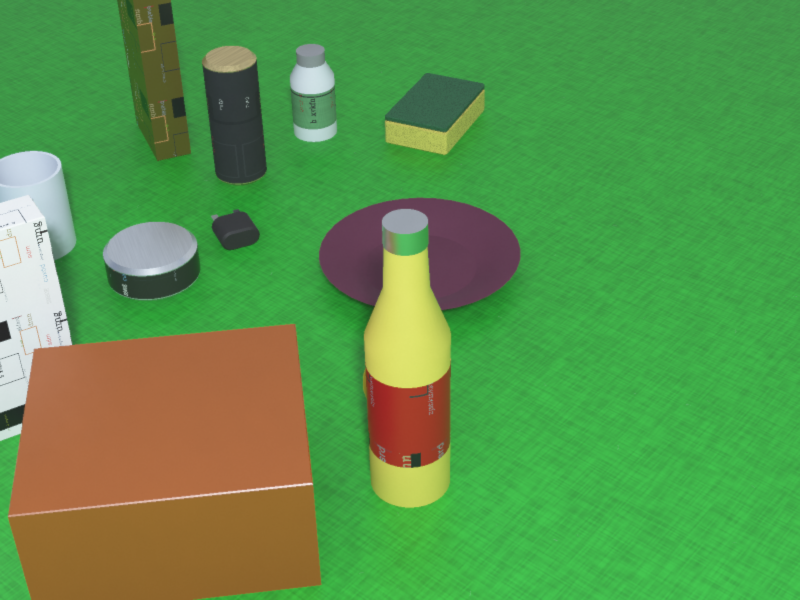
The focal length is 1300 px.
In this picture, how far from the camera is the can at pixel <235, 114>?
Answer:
127 cm
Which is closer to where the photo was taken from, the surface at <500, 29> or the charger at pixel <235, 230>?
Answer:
The charger at pixel <235, 230>
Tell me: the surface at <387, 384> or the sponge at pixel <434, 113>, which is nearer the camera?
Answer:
The surface at <387, 384>
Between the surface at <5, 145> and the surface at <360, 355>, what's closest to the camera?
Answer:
The surface at <360, 355>
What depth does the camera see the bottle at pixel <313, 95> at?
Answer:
136 cm
